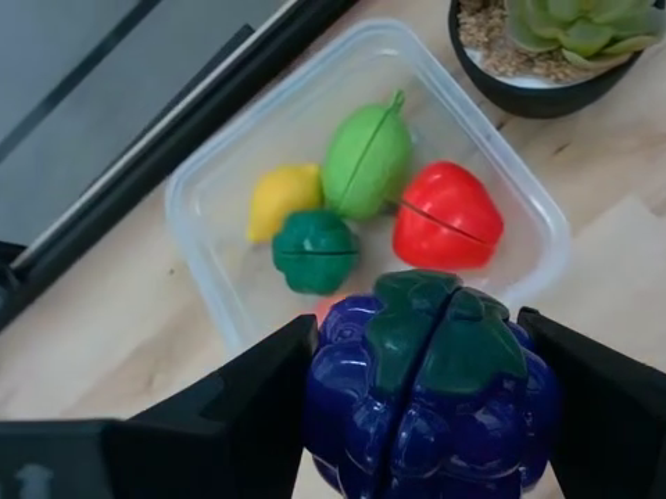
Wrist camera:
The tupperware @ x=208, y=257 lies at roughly 26 centimetres from the camera.
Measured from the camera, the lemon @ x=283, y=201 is 27 centimetres away.
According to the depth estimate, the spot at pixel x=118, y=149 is 166 centimetres from the camera.
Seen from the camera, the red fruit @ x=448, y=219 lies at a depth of 22 centimetres.
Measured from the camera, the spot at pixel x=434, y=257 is 23 centimetres away.
